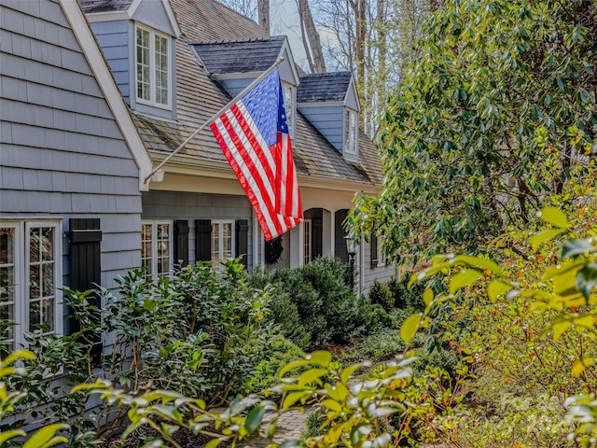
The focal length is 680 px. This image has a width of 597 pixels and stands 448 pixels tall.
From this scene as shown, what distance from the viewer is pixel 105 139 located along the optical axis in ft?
25.4

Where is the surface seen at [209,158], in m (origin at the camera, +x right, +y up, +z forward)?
(-1.42, 1.05, 10.80)

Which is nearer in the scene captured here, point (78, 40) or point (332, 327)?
point (78, 40)

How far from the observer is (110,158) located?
25.8ft

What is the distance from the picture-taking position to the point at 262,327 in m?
10.2

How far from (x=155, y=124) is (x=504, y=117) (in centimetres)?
497

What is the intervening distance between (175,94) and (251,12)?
940 inches

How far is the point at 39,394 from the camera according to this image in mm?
5281

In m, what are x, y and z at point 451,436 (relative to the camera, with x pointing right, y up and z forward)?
(1.04, -1.45, 4.65)

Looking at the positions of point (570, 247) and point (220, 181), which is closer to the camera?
point (570, 247)

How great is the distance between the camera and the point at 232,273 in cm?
780

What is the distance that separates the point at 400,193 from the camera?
8.99 meters

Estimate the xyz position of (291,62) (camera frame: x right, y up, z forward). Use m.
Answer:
(-0.16, 3.60, 15.11)

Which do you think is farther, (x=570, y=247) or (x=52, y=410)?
(x=52, y=410)

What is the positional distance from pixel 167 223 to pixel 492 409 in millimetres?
5539

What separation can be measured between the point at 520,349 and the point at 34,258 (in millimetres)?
4639

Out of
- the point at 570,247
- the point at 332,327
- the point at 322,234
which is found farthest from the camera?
the point at 322,234

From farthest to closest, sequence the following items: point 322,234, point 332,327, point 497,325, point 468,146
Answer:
point 322,234 > point 332,327 > point 468,146 > point 497,325

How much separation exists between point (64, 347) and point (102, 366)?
97 cm

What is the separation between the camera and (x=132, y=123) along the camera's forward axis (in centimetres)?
806

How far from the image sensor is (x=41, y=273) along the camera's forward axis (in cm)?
684

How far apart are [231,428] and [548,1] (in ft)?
26.8

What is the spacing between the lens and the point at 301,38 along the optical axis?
3141 cm
